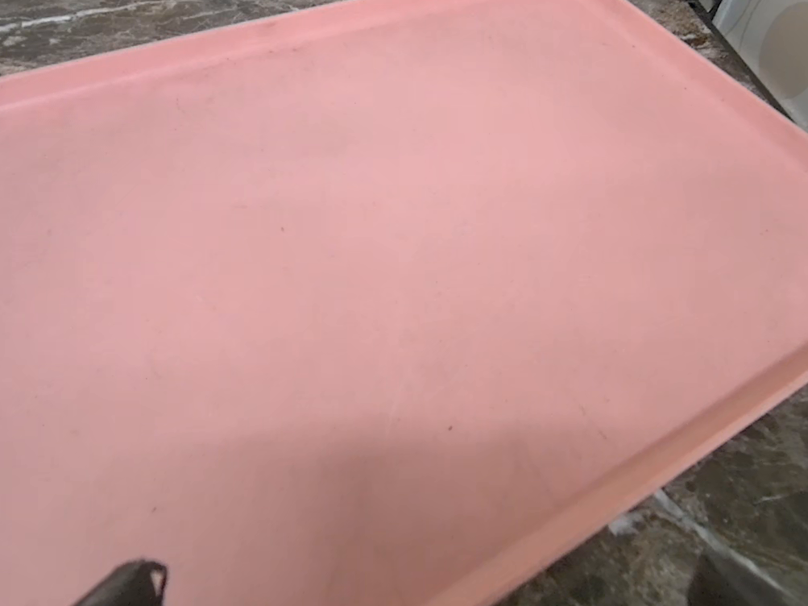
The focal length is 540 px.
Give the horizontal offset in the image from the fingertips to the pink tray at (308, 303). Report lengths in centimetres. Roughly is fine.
4 centimetres to the left
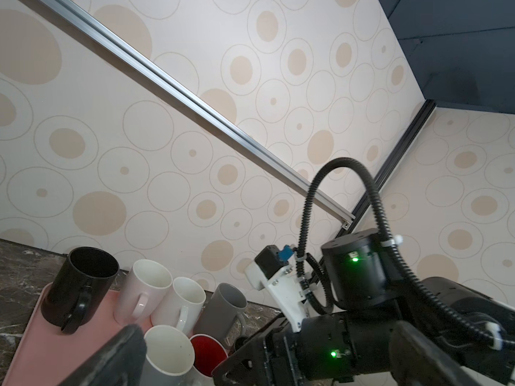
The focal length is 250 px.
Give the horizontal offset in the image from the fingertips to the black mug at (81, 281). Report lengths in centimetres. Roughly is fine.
29 centimetres to the left
